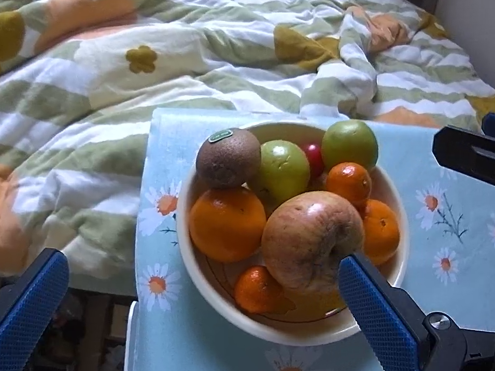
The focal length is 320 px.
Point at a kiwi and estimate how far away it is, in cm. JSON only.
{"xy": [228, 158], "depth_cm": 22.1}
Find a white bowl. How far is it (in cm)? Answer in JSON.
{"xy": [202, 270], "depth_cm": 22.4}
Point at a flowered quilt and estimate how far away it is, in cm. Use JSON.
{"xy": [1, 141], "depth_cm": 52.3}
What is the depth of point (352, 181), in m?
0.22
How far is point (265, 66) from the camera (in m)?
0.69
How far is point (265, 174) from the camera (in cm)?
24.5
